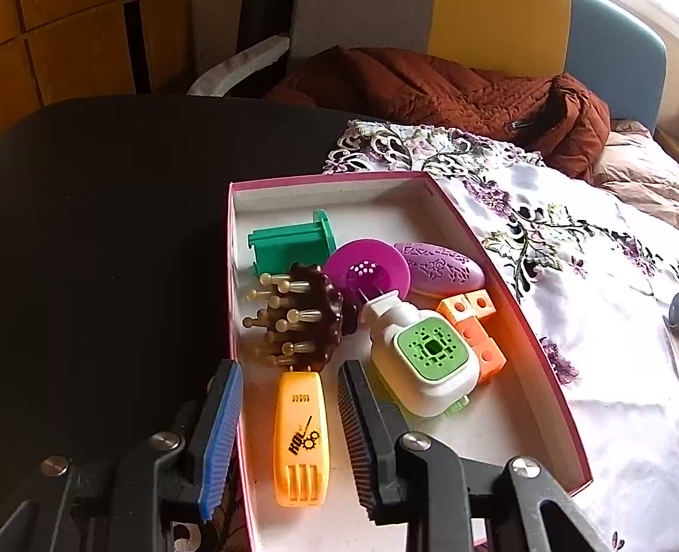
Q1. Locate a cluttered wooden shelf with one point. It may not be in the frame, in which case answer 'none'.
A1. none

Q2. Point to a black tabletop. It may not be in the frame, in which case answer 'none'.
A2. (67, 236)

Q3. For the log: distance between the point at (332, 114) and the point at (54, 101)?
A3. Somewhere around 29.6 in.

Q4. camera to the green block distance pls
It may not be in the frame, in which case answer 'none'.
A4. It's roughly 10.0 in from the lens.

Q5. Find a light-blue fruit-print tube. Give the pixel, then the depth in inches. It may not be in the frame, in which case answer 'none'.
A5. none

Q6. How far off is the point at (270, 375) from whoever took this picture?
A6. The camera is 8.6 in from the point at (270, 375).

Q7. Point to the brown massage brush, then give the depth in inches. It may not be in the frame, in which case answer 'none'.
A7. (303, 321), 7.5 in

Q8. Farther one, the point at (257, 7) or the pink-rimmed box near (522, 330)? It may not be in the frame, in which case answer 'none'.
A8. The farther one is the point at (257, 7).

